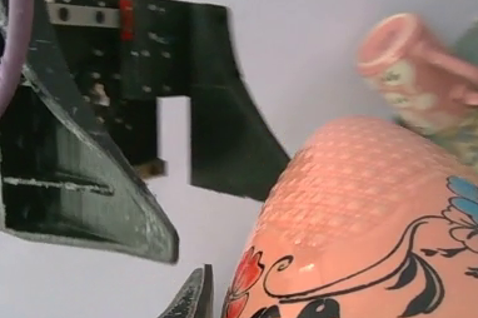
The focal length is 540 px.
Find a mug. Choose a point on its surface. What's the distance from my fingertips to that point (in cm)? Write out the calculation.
Where the fingertips would meet: pixel (241, 282), depth ≈ 14.9 cm
Mug: pixel (429, 84), depth ≈ 57.4 cm
Ahead = object depth - fingertip depth = 57.4 - 14.9 = 42.5 cm
Right of the fingertips ≈ 18.9 cm
Down from the fingertips ≈ -15.1 cm
Total distance = √(ahead² + right² + down²) = √(42.5² + 18.9² + (-15.1)²) = 48.9 cm
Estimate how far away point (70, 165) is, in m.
0.212
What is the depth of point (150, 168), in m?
0.300
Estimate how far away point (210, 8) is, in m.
0.283
